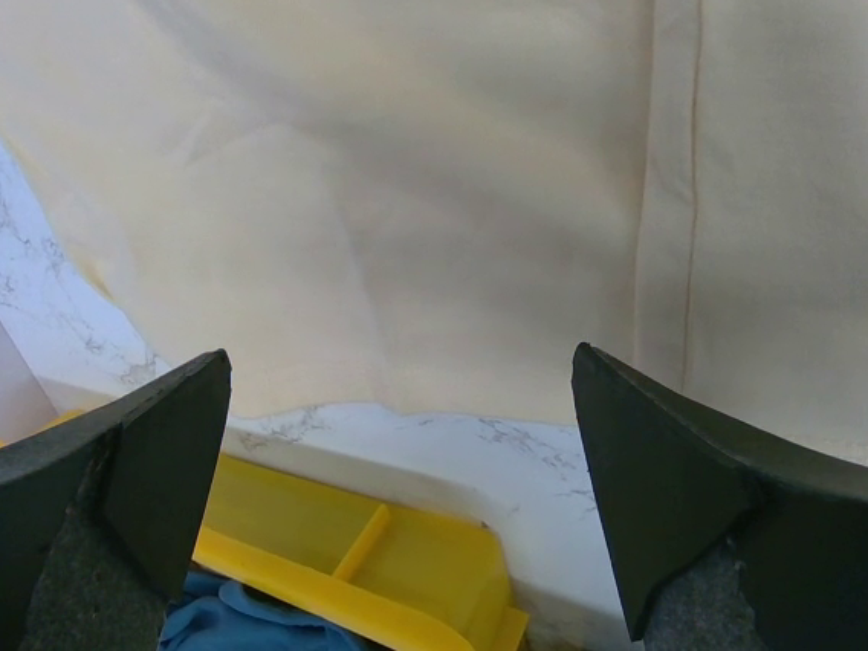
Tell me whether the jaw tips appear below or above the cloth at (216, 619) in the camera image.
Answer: Above
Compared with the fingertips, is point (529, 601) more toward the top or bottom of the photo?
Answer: Bottom
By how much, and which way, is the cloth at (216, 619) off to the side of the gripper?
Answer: Left by 8.7 centimeters
